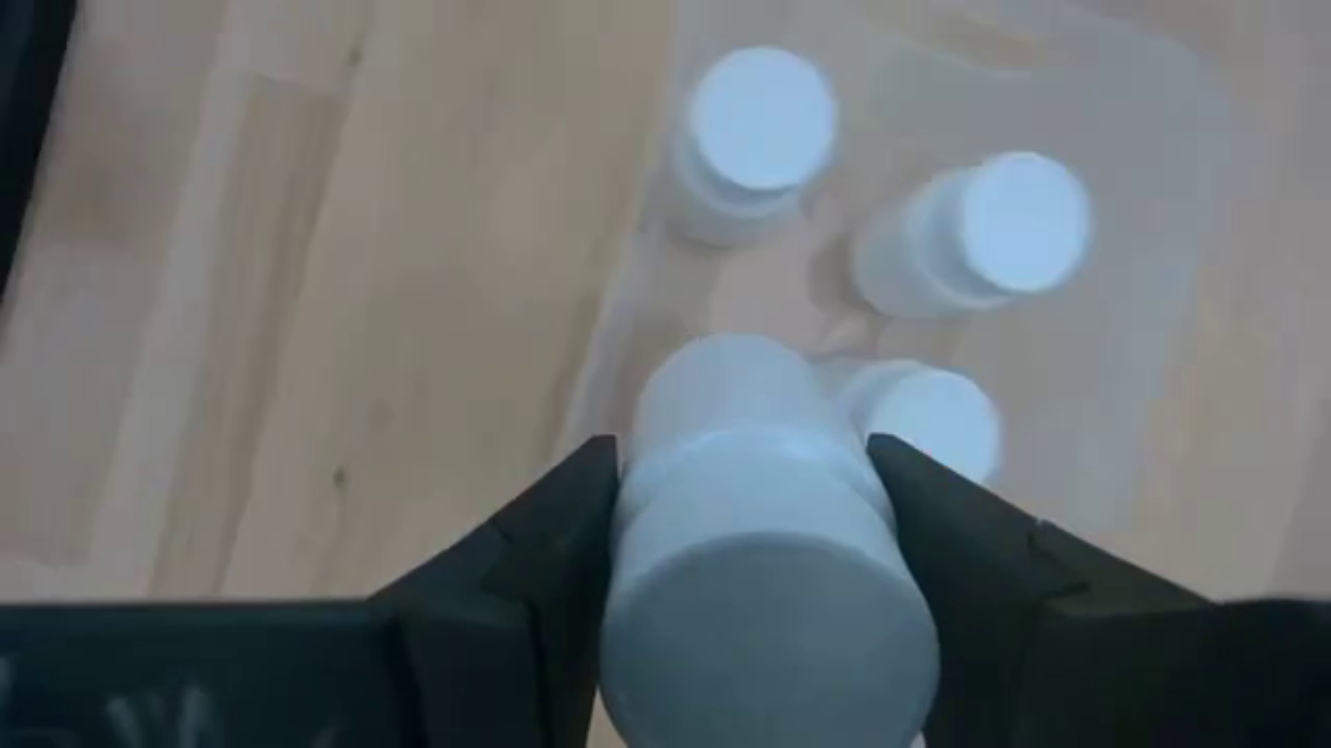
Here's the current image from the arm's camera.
The white cap located at 764,102 is approximately 39 mm in width.
